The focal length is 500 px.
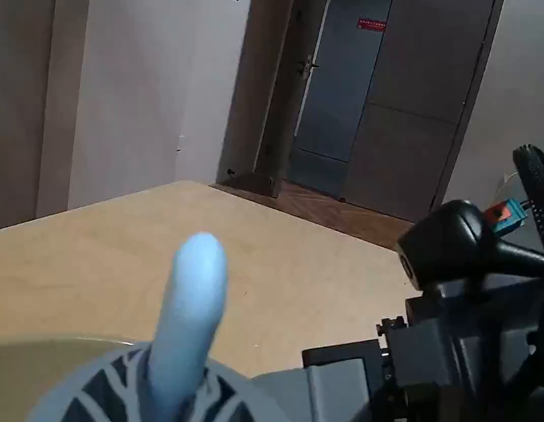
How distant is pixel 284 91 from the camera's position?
14.024 feet

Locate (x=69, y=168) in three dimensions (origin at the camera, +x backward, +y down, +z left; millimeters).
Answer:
(-1929, -180, 817)

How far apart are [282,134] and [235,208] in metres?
3.58

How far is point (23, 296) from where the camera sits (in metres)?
0.40

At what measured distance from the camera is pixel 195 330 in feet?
0.32

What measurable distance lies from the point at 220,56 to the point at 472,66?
1891 millimetres

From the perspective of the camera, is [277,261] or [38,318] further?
[277,261]

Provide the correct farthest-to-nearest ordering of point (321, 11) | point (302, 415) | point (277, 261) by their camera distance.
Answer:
point (321, 11) > point (277, 261) > point (302, 415)

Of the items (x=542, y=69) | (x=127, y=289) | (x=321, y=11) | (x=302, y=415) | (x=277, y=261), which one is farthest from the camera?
(x=321, y=11)

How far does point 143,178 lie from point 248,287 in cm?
202.6

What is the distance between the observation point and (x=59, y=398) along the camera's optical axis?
0.298 feet

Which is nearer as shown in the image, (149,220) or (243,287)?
(243,287)

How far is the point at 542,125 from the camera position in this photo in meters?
3.74

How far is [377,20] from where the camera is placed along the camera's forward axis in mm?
4017

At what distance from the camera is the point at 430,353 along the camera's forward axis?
5.95 inches

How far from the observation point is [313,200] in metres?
4.24

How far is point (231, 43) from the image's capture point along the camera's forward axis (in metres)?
3.47

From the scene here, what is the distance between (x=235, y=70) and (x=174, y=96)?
4.120 ft

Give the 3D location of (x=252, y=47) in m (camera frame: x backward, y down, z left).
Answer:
(-3.783, -1.252, 0.122)

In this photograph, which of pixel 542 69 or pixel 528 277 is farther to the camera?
pixel 542 69

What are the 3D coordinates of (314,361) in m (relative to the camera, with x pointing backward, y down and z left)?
(-0.208, 0.062, -0.019)

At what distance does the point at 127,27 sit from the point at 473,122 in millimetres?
2848

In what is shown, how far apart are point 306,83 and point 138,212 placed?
145.95 inches
